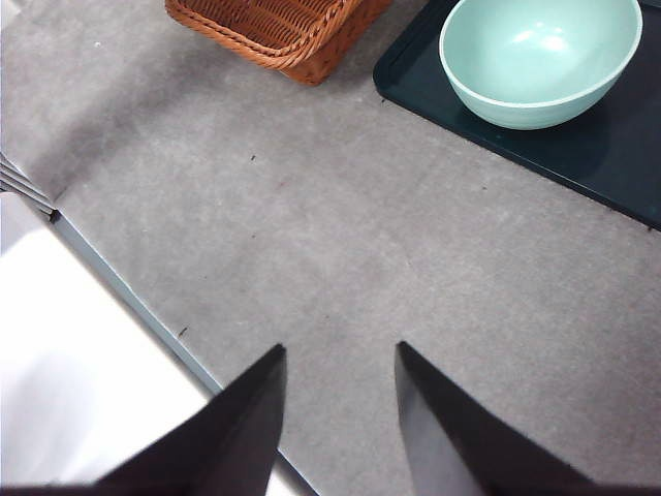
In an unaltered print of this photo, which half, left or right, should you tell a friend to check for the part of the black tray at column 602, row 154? right
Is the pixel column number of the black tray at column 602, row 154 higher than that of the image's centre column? yes
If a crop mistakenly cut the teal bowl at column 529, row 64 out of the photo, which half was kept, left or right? left
